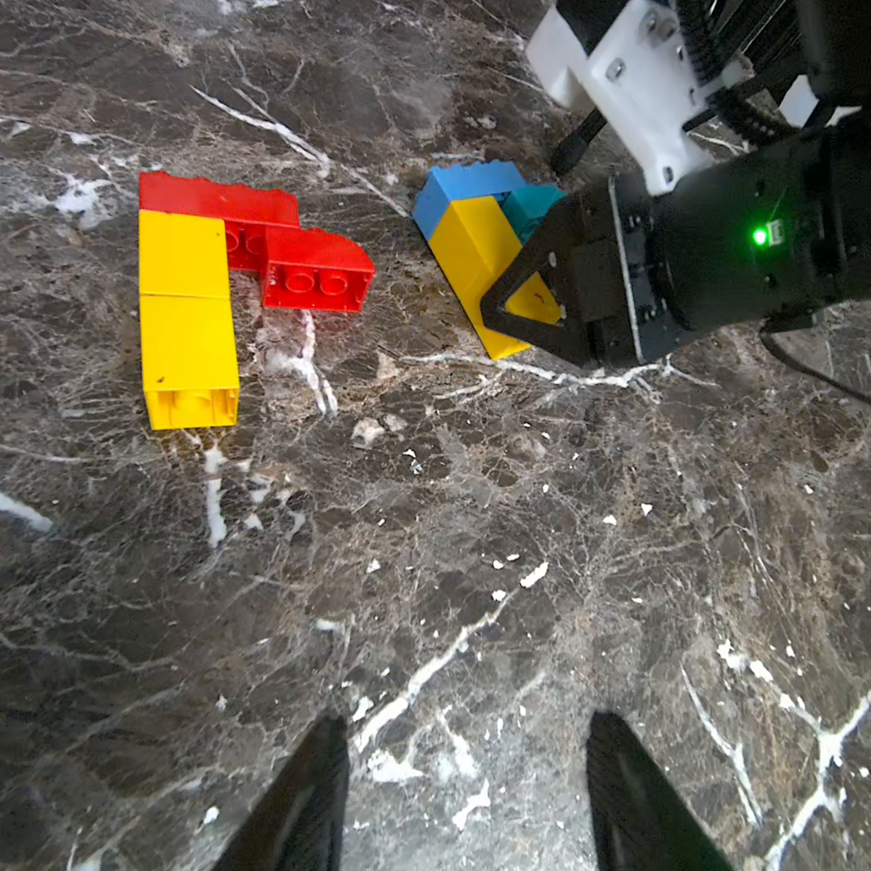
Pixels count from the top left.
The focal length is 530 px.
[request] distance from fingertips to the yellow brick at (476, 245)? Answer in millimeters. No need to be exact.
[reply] 236
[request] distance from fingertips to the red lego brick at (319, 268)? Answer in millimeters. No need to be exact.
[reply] 196
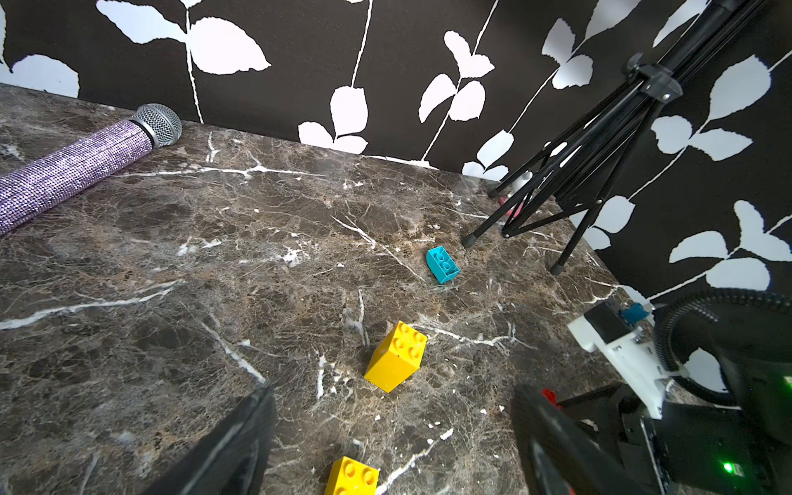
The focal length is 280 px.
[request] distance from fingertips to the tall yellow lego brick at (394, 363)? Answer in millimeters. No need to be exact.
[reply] 171
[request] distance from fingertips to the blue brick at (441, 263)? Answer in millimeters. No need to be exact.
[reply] 341
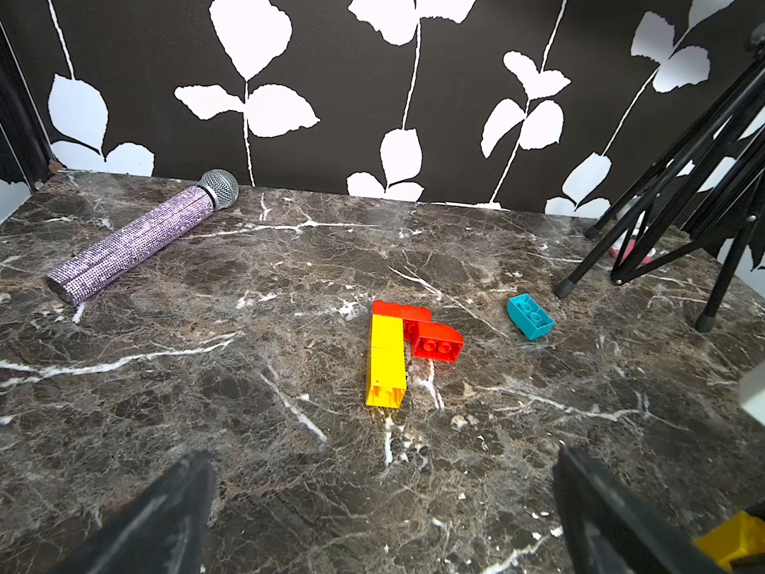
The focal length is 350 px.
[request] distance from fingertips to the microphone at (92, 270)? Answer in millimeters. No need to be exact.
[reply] 369
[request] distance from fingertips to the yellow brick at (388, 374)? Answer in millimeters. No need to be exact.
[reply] 220
